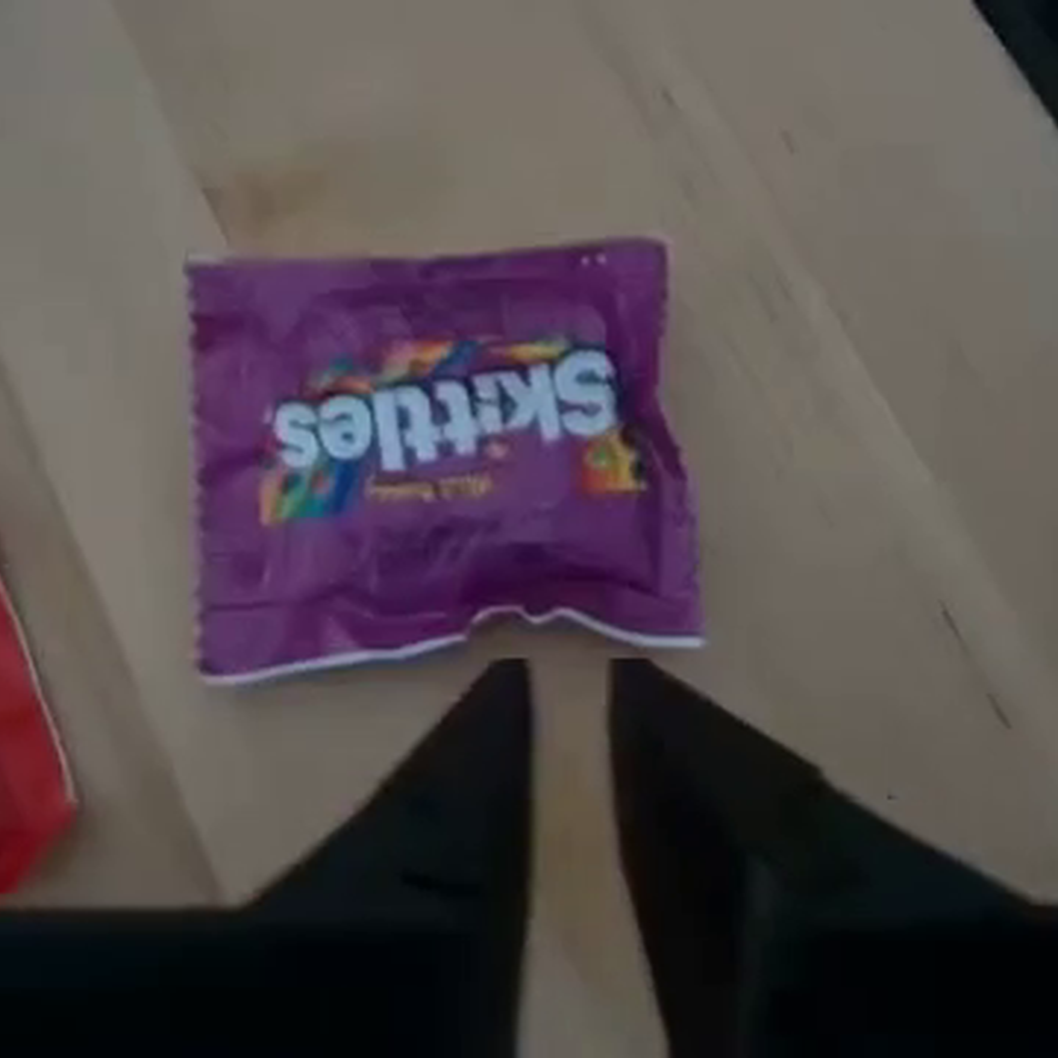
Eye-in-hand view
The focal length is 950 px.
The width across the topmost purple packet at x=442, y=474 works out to 0.079 m.
